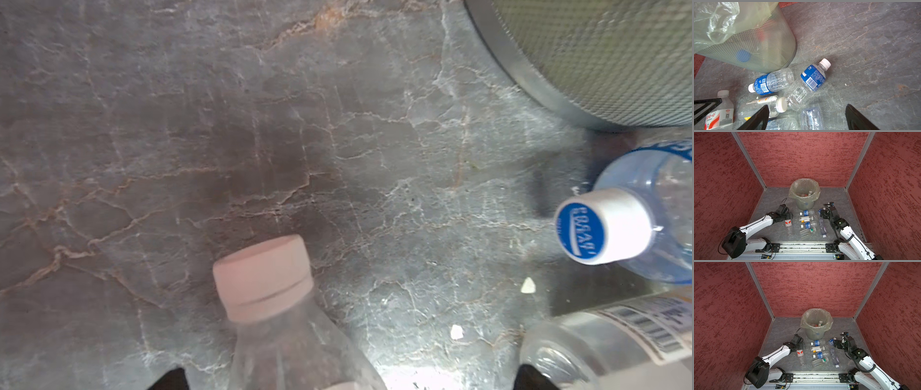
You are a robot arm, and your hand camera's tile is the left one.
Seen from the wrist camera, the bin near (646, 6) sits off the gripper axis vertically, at 0.09 metres up.
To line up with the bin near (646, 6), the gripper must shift right.
